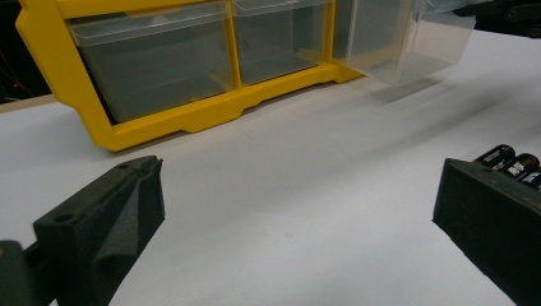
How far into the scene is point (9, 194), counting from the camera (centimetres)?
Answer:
20.8 centimetres
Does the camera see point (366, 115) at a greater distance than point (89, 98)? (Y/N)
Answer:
Y
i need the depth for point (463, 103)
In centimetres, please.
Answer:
29.3 centimetres
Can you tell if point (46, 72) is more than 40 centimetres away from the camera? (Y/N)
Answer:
N
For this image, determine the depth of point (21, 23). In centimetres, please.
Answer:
16.8 centimetres
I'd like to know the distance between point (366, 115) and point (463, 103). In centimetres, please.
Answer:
10.9 centimetres
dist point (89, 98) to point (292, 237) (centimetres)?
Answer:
17.8 centimetres
